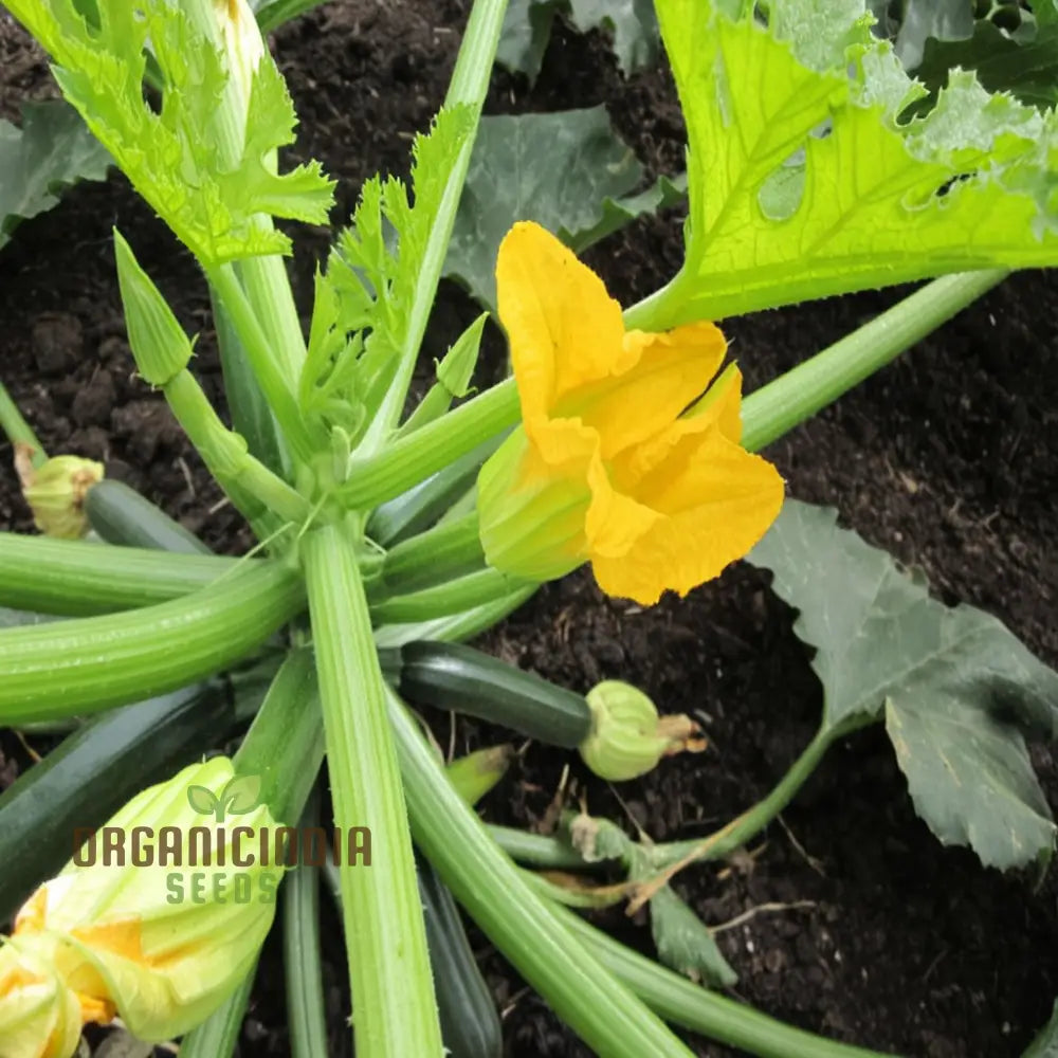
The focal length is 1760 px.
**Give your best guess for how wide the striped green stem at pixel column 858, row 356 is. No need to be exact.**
19 millimeters

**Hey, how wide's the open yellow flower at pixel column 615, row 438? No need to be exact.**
120 millimeters

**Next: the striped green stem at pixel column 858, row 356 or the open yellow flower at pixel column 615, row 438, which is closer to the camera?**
The open yellow flower

